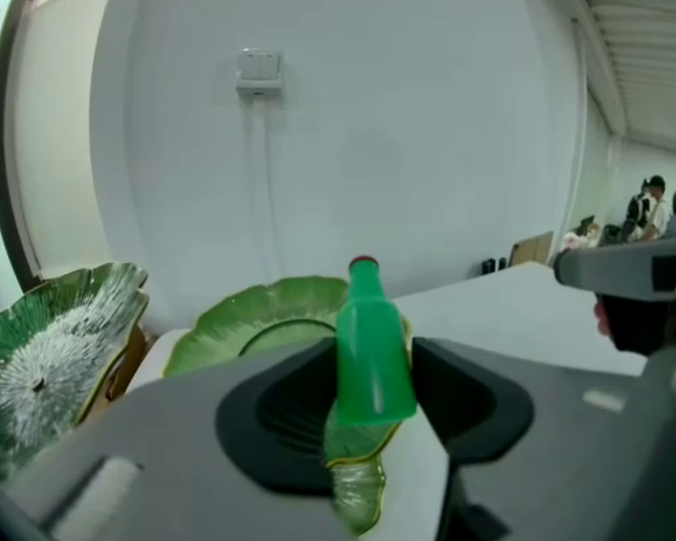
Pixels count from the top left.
Tell me the distance between the camera and the small green bottle seen at (x=371, y=347). Answer in centimetres. Return JSON. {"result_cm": 9.5}
Is the point at (x=433, y=212) or the point at (x=463, y=336) the nearer one? Return JSON. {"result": "point at (x=463, y=336)"}
the depth at the point at (x=386, y=147)? Answer in centimetres. Return JSON. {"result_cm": 43.0}
Check which of the point at (x=345, y=363) and the point at (x=348, y=65) is farther from the camera. Return JSON. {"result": "point at (x=348, y=65)"}
i need the depth for the point at (x=411, y=84)
Answer in centimetres. Return JSON. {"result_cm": 36.2}
